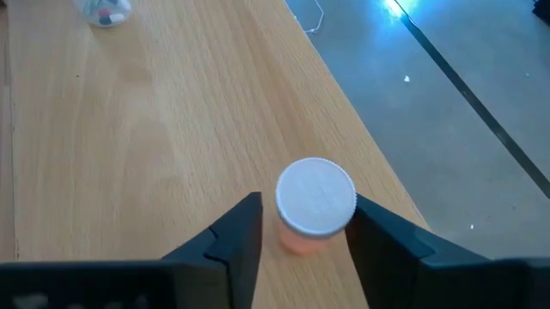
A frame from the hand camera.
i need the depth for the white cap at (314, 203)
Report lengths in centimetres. 8.9 centimeters from the camera.
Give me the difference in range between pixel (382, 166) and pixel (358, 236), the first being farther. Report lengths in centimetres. Pixel (382, 166) is farther by 7.8 centimeters.
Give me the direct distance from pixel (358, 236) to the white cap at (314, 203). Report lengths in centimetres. Approximately 1.8 centimeters.
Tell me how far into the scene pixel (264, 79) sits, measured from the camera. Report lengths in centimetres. Close to 19.3 centimeters.
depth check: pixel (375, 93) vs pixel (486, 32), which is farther The farther one is pixel (486, 32).
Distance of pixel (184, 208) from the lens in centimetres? Pixel (184, 208) sits about 14.7 centimeters away.
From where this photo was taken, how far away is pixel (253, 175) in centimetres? About 15.8 centimeters from the camera.
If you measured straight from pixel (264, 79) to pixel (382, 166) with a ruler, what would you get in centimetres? I get 9.8 centimeters.
